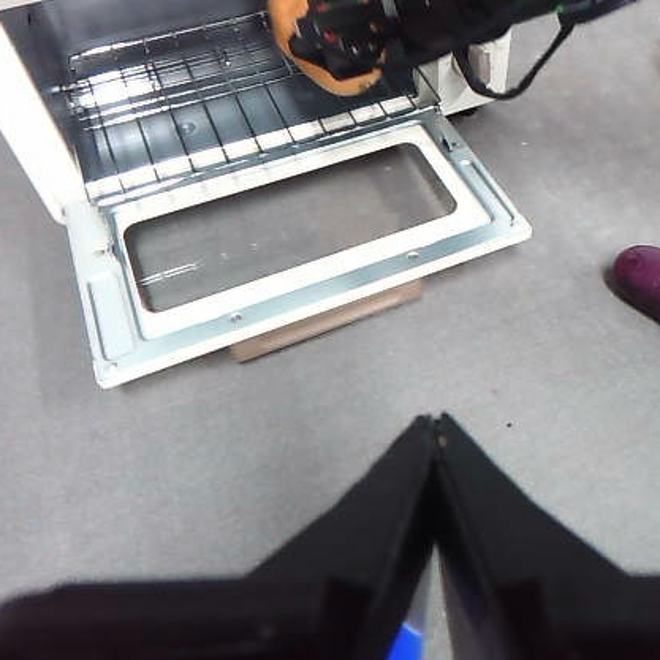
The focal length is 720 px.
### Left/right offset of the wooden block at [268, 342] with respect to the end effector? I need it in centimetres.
11.0 centimetres to the left

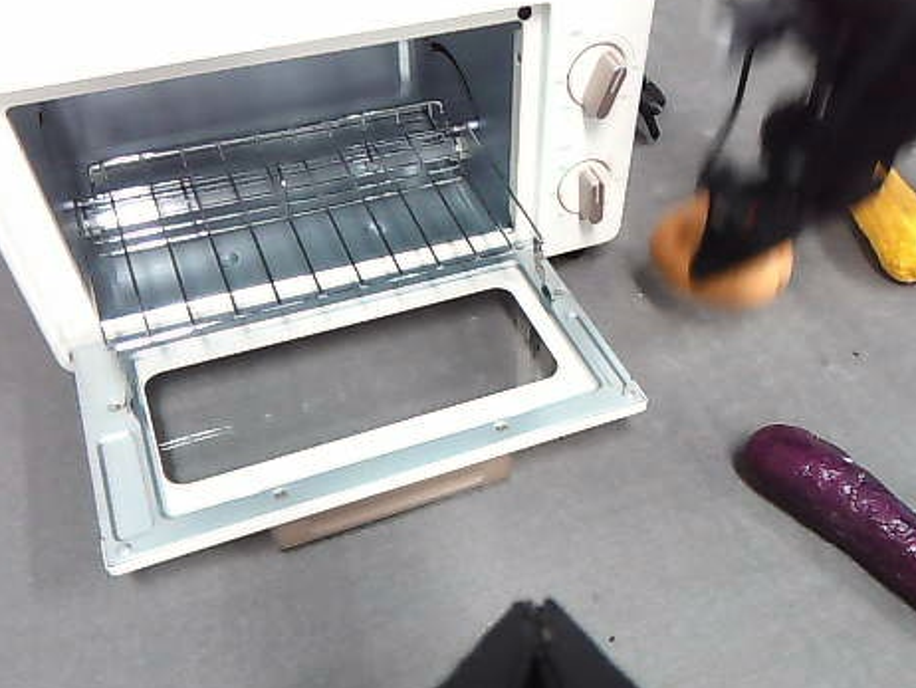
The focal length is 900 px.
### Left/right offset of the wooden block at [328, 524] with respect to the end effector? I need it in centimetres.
11.3 centimetres to the left

